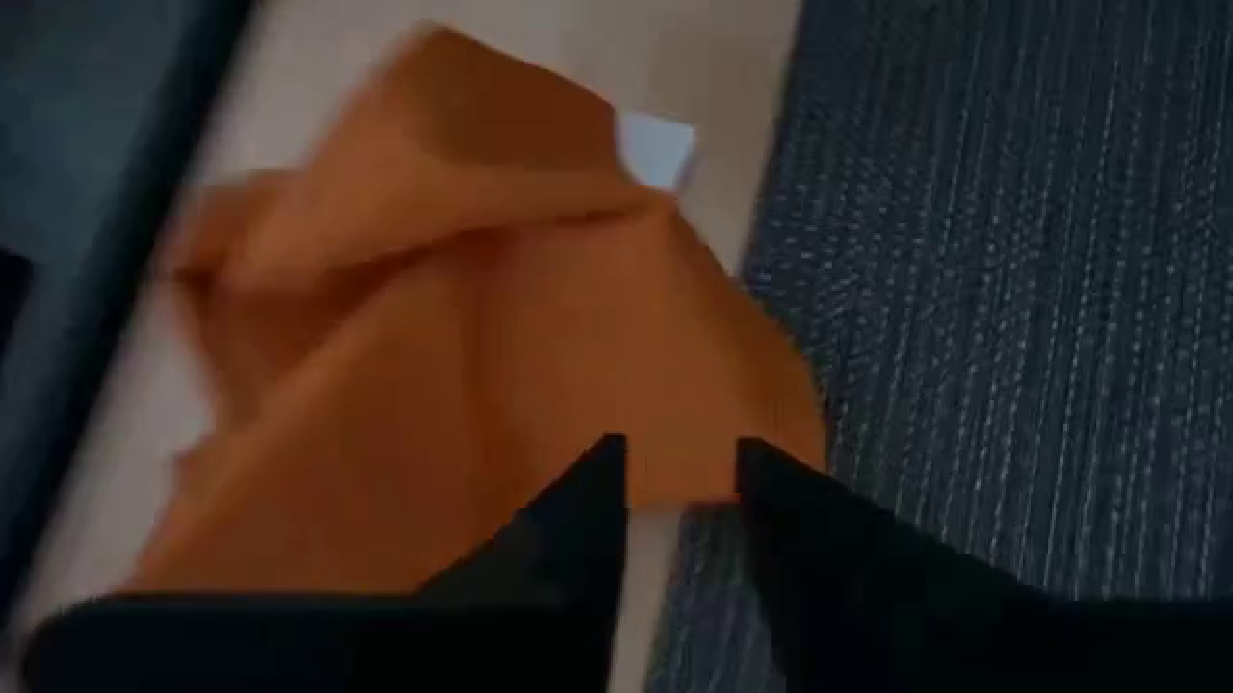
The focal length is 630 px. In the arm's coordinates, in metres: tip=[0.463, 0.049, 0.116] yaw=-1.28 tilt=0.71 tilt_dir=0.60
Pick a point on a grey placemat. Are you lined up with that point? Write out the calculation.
Grey placemat: at (991, 256)
Where the gripper would land if lowered vertically: (735, 507)
Error right in the picture ≈ 0.090 m
Error up in the picture ≈ 0.078 m
Picture right, in the arm's axes = (cos(yaw), sin(yaw)) = (cos(-1.28), sin(-1.28)) = (0.287, -0.958)
Picture up, in the arm's axes = (-sin(yaw), cos(yaw)) = (0.958, 0.287)
Move = error right × picture right + error up × picture up = 0.090 × (0.287, -0.958) + 0.078 × (0.958, 0.287) = (0.101, -0.064) m
Target = tip + move = (0.463, 0.049) + (0.101, -0.064) = (0.564, -0.015) m
Length of the move = √(0.101² + (-0.064)²) = 0.120 m
Lined up (within 0.02 m)? 0.120 ≥ 0.02, so no
